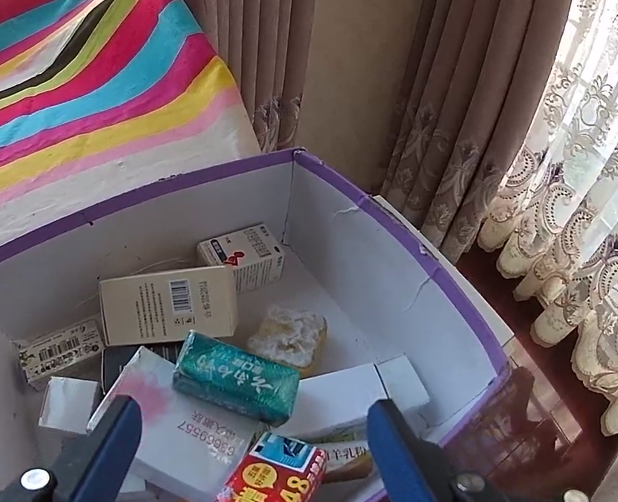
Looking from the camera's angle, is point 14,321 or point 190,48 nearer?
point 14,321

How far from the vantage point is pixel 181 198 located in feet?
0.953

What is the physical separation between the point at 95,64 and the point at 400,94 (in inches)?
29.33

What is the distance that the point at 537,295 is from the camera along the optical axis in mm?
947

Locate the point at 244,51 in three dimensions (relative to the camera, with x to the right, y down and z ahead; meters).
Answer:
(-0.096, -0.337, 0.594)

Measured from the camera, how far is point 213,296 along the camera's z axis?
26.4cm

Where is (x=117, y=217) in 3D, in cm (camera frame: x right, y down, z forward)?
(-14.0, -2.8, 26.4)

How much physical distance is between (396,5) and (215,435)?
881 mm

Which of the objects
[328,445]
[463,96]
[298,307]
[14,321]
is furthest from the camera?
[463,96]

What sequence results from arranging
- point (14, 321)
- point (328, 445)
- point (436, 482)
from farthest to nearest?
point (14, 321)
point (328, 445)
point (436, 482)

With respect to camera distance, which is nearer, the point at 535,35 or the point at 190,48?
the point at 190,48

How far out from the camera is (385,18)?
748 millimetres

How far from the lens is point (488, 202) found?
87.4 centimetres

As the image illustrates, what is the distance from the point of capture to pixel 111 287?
0.258 meters

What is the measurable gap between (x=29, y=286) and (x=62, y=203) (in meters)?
0.069

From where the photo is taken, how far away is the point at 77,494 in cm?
5.9

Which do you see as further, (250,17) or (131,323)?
(250,17)

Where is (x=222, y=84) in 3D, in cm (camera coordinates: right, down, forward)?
(-7.9, -16.4, 35.3)

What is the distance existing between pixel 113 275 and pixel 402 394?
248mm

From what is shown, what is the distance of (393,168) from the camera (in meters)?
1.055

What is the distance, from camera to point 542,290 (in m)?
0.917

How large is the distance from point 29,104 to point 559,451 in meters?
1.311

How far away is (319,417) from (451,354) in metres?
0.105
